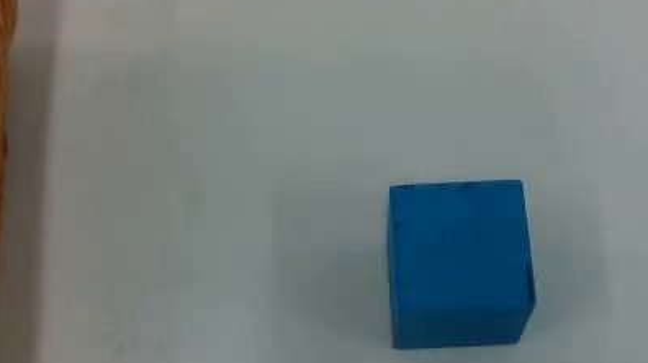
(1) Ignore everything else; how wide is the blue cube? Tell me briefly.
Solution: To grasp the blue cube, the gripper must open about 5.1 cm.
